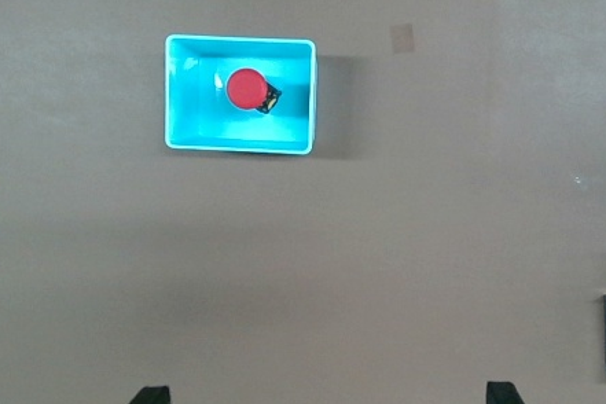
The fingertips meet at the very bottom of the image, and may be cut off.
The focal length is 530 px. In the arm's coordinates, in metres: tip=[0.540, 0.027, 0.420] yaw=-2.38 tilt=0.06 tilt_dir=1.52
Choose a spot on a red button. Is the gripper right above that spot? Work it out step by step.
Red button: pixel (246, 85)
Going straight down, the gripper lands at: (374, 200)
Gap right in the picture ~ -0.116 m
Gap up in the picture ~ 0.122 m
Picture right, in the arm's axes = (cos(yaw), sin(yaw)) = (cos(-2.38), sin(-2.38)) = (-0.724, -0.690)
Picture up, in the arm's axes = (-sin(yaw), cos(yaw)) = (0.690, -0.724)
Move = gap right * picture right + gap up * picture up = -0.116 * (-0.724, -0.690) + 0.122 * (0.690, -0.724) = (0.168, -0.008) m
Target = tip + move = (0.540, 0.027) + (0.168, -0.008) = (0.708, 0.019) m
Length of the move = sqrt(0.168**2 + (-0.008)**2) = 0.168 m
Lined up (within 0.02 m)? 0.168 >= 0.02, so no
